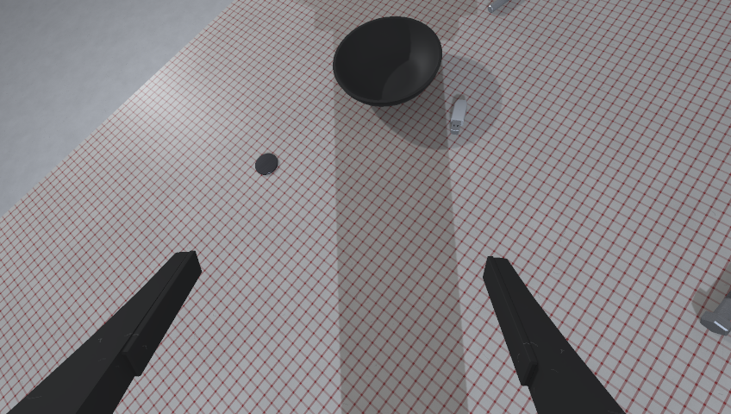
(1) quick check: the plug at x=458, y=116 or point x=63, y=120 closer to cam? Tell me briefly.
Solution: The plug at x=458, y=116 is in front.
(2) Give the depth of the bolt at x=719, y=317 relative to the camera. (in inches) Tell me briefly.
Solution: The depth is 10.1in.
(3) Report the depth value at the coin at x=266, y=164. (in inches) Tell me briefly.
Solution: Estimated at 15.2in.
